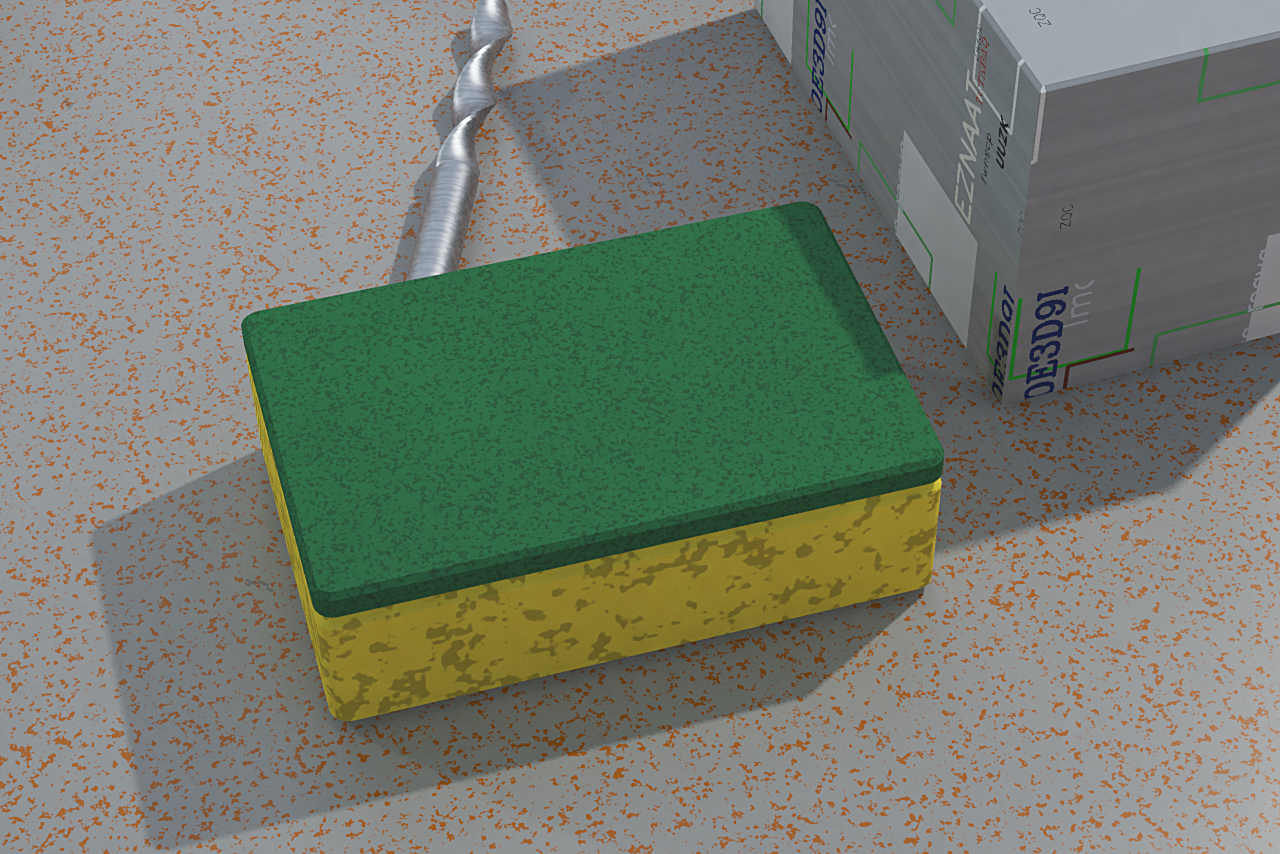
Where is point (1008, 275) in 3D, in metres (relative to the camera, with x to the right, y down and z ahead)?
(0.065, -0.027, 0.457)

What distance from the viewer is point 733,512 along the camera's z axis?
0.416m

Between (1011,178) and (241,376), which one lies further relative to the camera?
(241,376)

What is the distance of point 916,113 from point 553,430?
0.103m

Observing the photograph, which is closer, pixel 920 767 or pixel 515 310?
pixel 920 767

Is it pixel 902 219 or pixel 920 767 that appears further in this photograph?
pixel 902 219

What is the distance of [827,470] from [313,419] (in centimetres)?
8.5

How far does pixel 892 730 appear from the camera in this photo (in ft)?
1.396

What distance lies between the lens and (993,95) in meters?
0.443

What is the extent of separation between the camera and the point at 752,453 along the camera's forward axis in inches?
16.67

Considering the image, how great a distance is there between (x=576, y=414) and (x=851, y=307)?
0.174 feet

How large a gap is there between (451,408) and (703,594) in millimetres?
52

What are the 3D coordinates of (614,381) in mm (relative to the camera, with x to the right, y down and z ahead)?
(-4, -8, 435)

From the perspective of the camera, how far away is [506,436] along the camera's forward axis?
16.80 inches

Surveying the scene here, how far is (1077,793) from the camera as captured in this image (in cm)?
41.6

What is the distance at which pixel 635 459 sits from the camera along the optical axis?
16.65 inches

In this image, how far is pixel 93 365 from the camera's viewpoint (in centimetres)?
48.7
